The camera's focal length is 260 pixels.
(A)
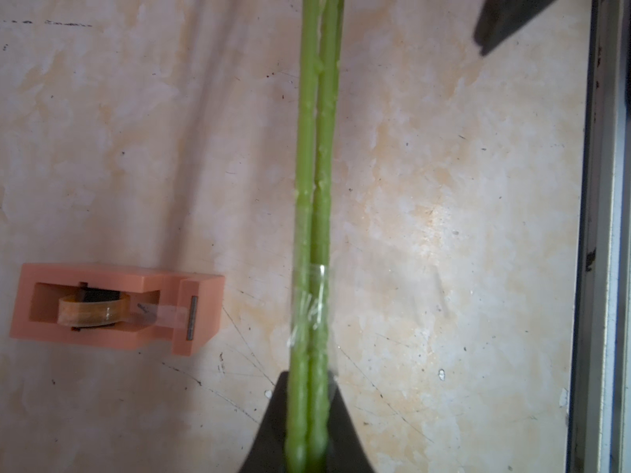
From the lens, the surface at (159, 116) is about 23 cm away.
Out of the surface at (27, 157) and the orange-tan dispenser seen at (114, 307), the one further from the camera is the surface at (27, 157).
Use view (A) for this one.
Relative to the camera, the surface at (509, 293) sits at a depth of 23 cm.
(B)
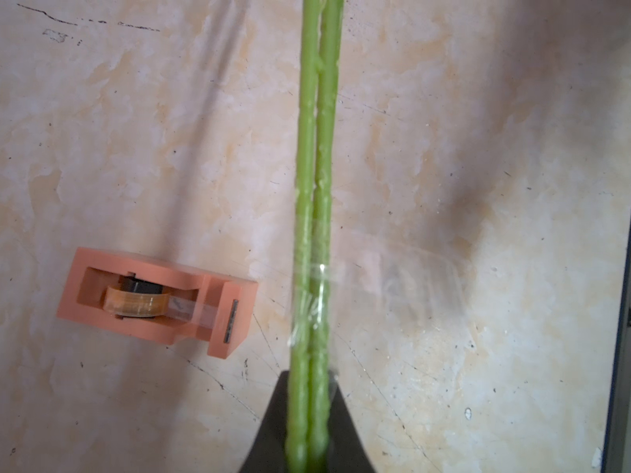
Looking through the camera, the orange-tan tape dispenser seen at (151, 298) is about 16 cm away.
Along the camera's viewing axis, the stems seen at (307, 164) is 7 cm out.
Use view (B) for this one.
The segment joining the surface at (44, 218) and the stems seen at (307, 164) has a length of 28 cm.
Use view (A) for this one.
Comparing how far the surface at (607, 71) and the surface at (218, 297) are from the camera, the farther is the surface at (607, 71).
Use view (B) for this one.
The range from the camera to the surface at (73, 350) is 21 cm.
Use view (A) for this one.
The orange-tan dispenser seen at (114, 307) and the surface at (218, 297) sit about 7 cm from each other.
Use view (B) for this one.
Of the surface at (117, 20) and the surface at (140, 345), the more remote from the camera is the surface at (117, 20).
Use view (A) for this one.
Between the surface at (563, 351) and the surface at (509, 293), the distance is 6 cm.
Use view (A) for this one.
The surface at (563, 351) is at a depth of 23 cm.
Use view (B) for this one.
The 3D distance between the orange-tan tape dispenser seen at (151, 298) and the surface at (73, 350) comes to 12 cm.
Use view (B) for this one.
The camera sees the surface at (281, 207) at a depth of 23 cm.
